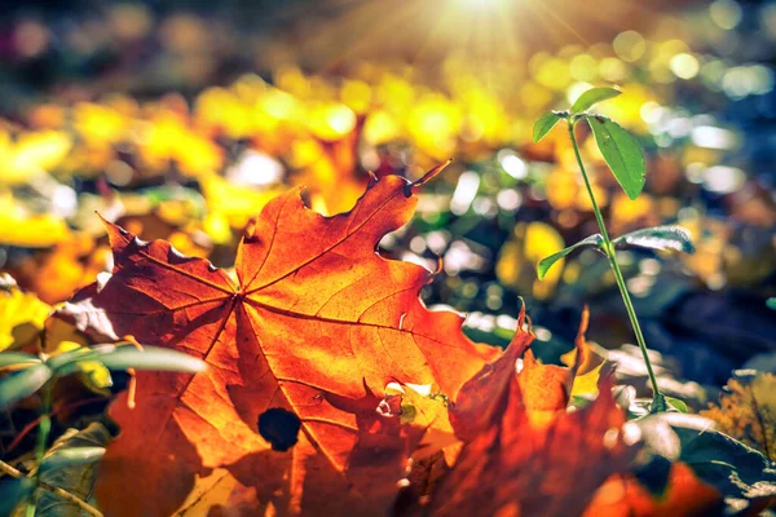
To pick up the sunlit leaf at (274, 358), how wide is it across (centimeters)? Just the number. 11.4
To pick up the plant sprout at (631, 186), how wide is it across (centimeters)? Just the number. 4.0
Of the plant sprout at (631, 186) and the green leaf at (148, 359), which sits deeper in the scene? plant sprout
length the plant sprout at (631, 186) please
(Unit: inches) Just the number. 4.2
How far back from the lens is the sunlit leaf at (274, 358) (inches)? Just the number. 11.5
